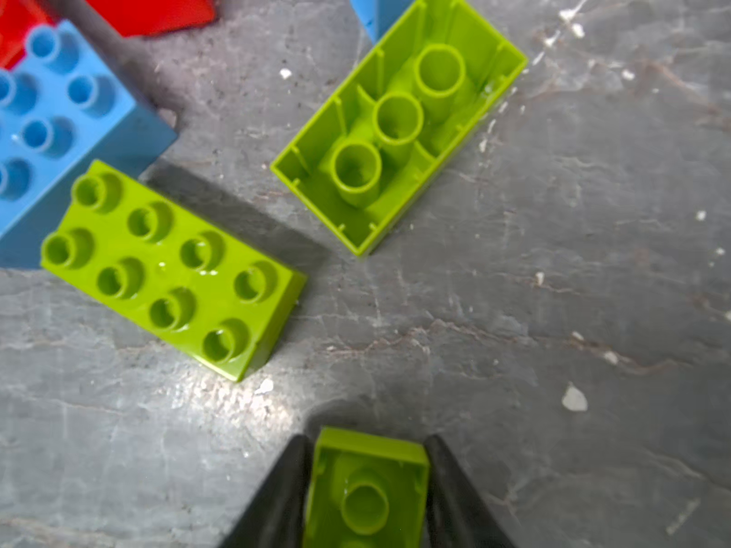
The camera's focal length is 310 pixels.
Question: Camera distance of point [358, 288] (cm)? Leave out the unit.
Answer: 10.0

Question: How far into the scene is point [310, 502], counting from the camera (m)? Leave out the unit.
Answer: 0.081

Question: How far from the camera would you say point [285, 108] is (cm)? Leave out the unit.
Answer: 10.3

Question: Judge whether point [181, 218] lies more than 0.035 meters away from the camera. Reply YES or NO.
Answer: YES

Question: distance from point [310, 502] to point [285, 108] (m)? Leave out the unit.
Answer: 0.112

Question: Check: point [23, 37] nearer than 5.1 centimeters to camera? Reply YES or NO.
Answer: NO

